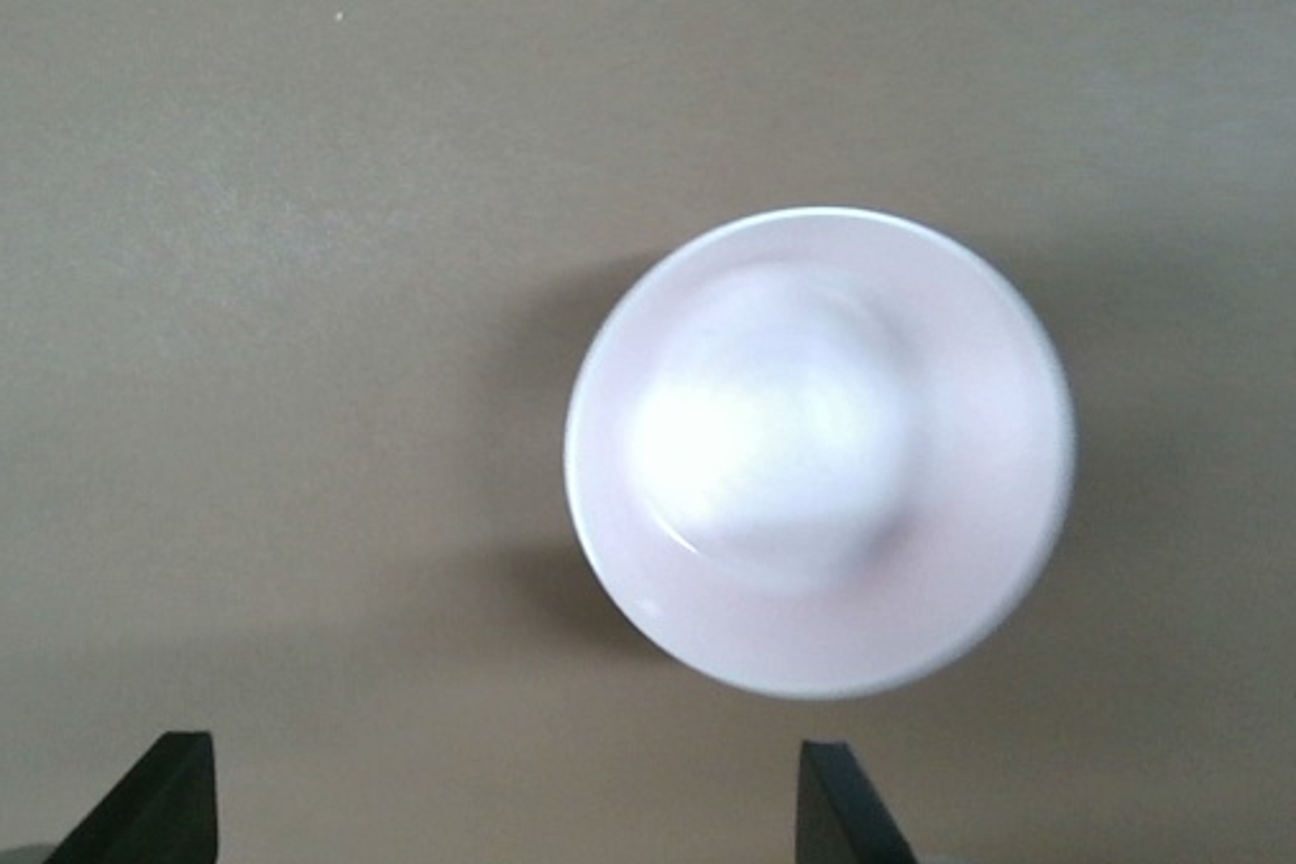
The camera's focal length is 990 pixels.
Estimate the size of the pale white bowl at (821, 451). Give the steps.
Actual span ≈ 12.3 cm
Edge pixels: (566, 452), (1072, 452)
Apparent span = 1072 − 566 = 506 px
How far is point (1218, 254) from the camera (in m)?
0.27
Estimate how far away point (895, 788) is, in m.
0.29
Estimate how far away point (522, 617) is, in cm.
28.8
